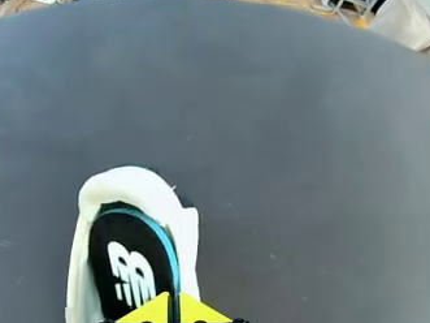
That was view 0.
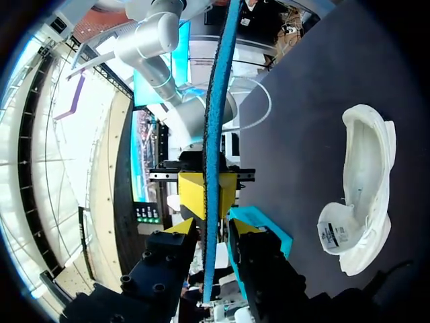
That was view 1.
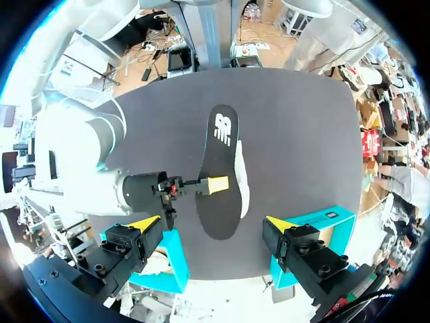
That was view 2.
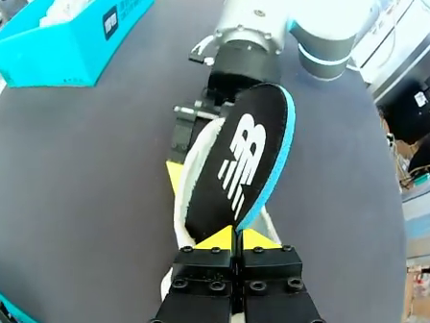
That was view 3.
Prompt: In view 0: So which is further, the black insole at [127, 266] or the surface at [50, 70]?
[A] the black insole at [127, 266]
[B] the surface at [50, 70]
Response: B

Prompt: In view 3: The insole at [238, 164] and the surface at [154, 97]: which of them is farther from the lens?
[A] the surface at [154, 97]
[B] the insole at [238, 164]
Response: A

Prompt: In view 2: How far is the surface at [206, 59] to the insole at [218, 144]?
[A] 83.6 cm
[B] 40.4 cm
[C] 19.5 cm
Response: A

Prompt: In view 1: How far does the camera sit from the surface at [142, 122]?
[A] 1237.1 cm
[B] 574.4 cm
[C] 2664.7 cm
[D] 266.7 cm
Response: B

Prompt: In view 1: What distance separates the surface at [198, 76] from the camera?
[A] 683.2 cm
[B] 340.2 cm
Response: B

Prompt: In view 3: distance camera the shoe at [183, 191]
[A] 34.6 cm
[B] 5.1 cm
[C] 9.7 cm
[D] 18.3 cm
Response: D

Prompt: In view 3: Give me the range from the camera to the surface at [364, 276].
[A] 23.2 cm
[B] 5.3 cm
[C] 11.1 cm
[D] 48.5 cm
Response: A

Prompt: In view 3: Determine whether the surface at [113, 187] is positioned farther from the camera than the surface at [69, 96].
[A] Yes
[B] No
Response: B

